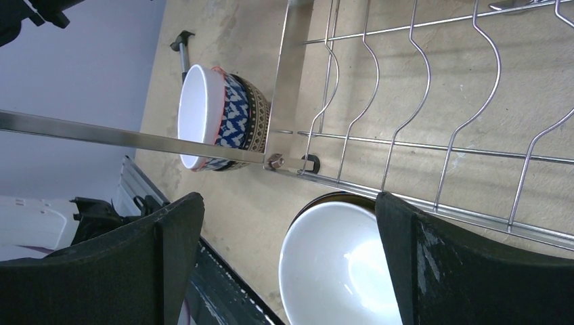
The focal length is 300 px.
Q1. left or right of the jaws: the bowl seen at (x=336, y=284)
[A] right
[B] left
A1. A

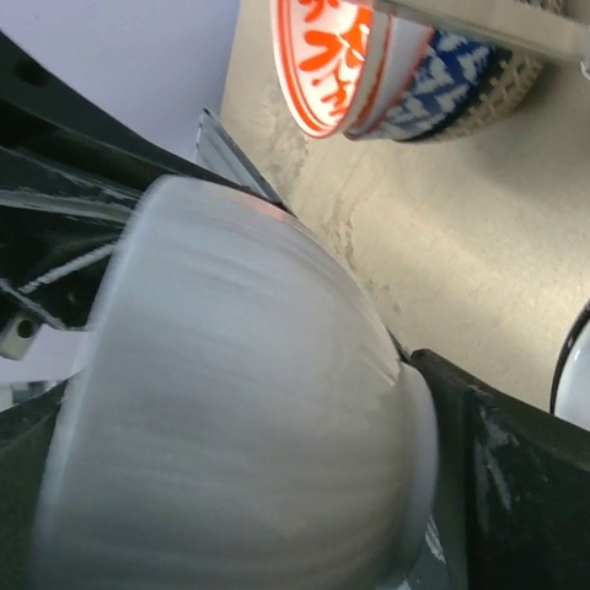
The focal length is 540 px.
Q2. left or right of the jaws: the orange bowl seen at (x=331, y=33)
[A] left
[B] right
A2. B

